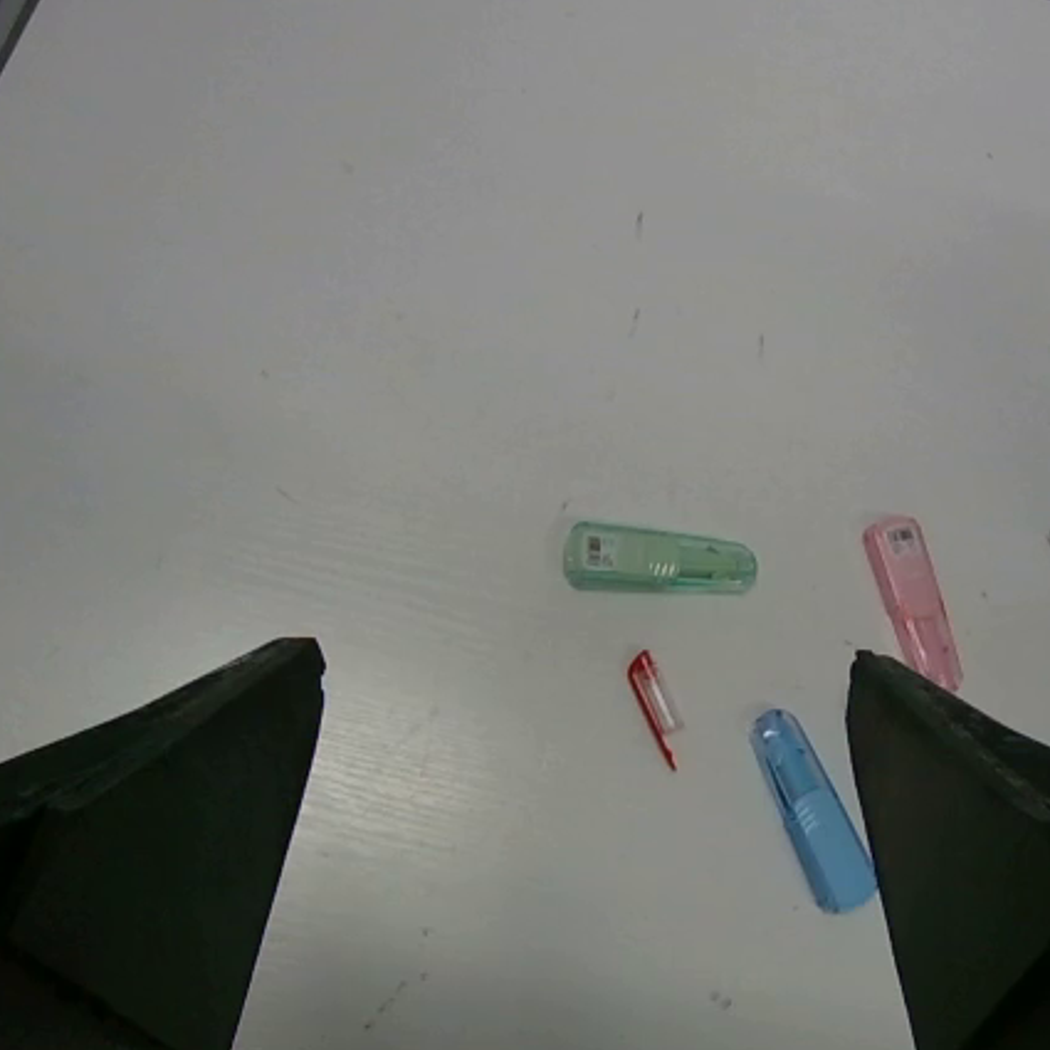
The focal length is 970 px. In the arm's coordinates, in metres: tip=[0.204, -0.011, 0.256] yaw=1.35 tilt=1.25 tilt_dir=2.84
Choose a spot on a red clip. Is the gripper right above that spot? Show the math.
Red clip: at (655, 705)
Where the gripper would land: (448, 817)
Offset right in the image ≈ 0.082 m
Offset up in the image ≈ 0.048 m
Image right, in the arm's axes = (cos(yaw), sin(yaw)) = (cos(1.35), sin(1.35)) = (0.219, 0.976)
Image up, in the arm's axes = (-sin(yaw), cos(yaw)) = (-0.976, 0.219)
Move = offset right · image right + offset up · image up = 0.082 · (0.219, 0.976) + 0.048 · (-0.976, 0.219) = (-0.029, 0.091) m
Target = tip + move = (0.204, -0.011) + (-0.029, 0.091) = (0.175, 0.080) m
Length of the move = √((-0.029)² + 0.091²) = 0.096 m
Lined up (within 0.02 m)? 0.096 ≥ 0.02, so no
